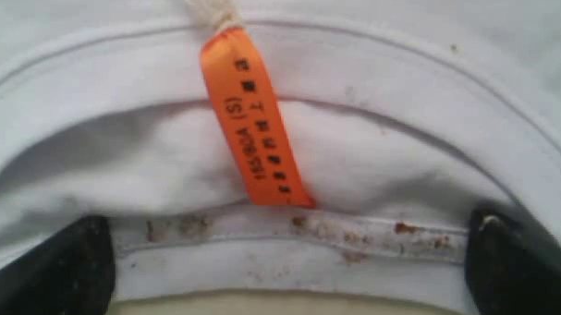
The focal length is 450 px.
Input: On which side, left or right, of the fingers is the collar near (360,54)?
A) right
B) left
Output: A
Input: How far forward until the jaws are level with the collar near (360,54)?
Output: 13 millimeters
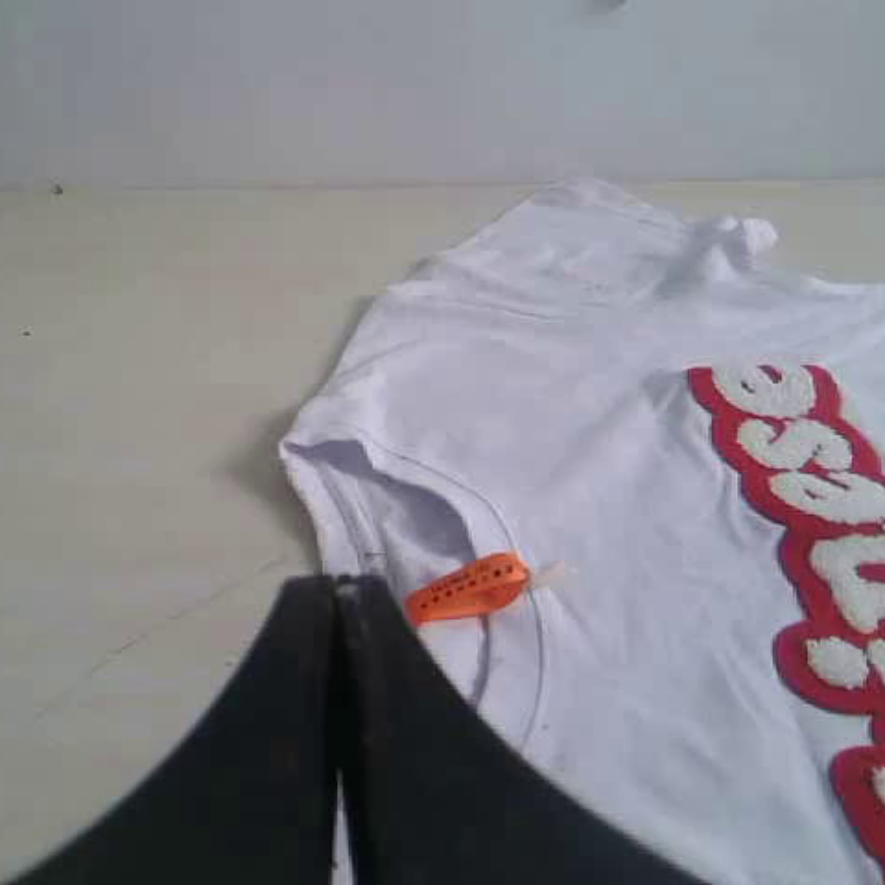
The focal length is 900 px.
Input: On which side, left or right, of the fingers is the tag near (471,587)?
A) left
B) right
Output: B
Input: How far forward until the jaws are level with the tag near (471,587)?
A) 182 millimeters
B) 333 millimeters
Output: A
